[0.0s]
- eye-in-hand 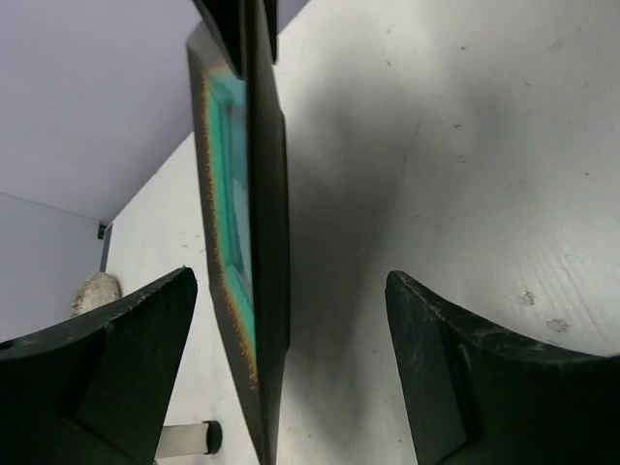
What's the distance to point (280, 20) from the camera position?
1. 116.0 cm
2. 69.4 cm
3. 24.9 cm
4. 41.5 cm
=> 4.
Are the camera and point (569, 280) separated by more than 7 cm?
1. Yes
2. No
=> 1.
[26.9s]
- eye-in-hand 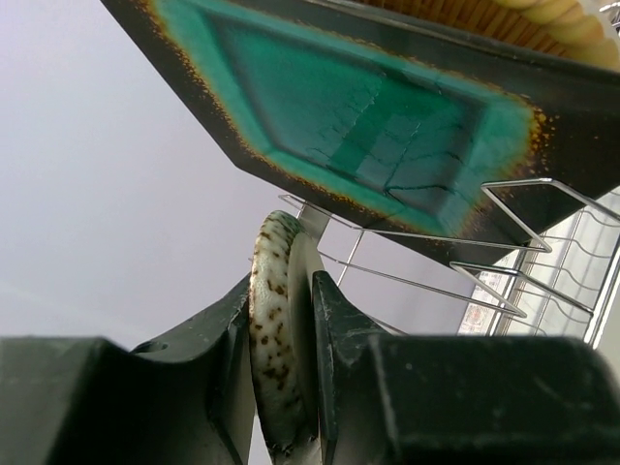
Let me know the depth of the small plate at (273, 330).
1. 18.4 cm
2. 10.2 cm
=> 2.
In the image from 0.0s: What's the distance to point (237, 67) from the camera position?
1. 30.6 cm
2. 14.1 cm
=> 2.
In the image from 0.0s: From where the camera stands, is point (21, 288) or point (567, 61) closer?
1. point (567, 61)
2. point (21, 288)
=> 1.
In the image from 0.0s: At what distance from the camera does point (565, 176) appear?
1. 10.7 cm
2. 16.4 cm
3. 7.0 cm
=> 2.
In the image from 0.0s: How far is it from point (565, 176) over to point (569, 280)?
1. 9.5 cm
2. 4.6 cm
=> 2.
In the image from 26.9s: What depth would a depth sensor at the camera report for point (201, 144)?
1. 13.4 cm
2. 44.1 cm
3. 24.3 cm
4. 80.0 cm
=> 2.
